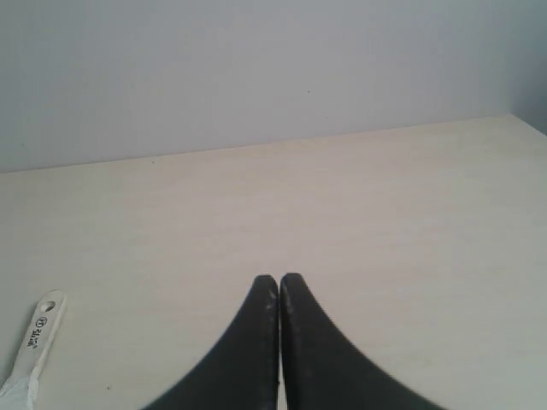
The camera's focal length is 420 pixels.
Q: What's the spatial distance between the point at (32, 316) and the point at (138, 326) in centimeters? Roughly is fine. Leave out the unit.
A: 11
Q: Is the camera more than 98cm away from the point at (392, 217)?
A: no
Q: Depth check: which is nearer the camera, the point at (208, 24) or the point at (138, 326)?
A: point at (138, 326)
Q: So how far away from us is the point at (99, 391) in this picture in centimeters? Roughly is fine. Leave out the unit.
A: 33
